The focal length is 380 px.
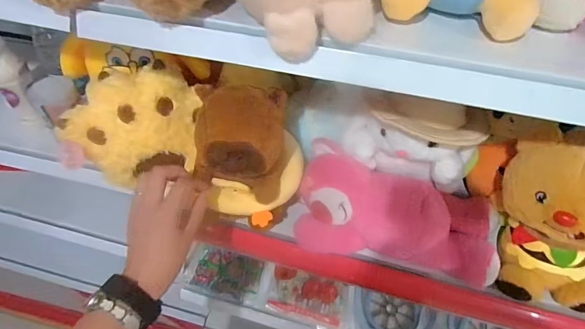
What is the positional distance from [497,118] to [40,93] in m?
0.664

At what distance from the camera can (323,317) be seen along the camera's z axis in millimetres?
785

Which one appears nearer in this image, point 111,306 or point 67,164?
point 111,306

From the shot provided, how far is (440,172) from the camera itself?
50.9 cm

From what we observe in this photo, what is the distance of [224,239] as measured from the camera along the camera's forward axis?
585 mm

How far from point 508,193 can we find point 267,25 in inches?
13.40

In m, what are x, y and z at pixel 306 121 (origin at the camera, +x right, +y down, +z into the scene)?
(0.020, -0.064, 0.563)

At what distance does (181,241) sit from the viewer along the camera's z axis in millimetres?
434

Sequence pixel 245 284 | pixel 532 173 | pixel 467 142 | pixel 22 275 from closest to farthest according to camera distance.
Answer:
pixel 532 173 < pixel 467 142 < pixel 245 284 < pixel 22 275

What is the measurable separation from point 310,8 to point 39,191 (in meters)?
0.889

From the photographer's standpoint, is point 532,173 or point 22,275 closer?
point 532,173

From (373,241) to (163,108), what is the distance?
342 mm

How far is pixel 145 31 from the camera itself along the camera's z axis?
0.414 metres

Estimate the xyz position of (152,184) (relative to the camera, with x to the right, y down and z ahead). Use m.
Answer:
(-0.156, 0.022, 0.427)

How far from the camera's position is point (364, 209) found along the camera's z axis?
20.29 inches

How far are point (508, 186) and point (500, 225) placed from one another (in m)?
0.106

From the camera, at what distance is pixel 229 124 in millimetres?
428

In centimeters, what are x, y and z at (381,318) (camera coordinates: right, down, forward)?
(18.5, 32.0, 79.7)

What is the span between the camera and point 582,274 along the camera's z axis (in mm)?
469

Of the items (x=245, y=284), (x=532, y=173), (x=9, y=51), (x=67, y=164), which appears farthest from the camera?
(x=245, y=284)

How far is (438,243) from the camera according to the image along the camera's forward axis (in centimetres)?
51.0

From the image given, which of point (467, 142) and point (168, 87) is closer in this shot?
point (467, 142)

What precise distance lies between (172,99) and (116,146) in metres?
0.100
